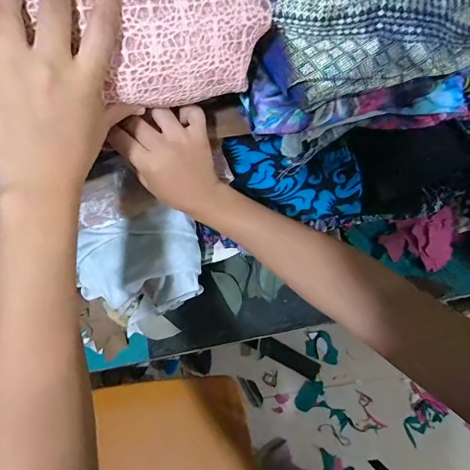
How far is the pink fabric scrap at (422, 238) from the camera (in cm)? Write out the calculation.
Endpoints: (378, 239), (454, 239)
Physical size ≈ 18.2 cm
Apparent size = 454 − 378 = 76 px
Focal length ≈ 340 px
Distance from the camera = focal length × physical size ÷ apparent size = 340 × 18.2 ÷ 76 = 81.4 cm
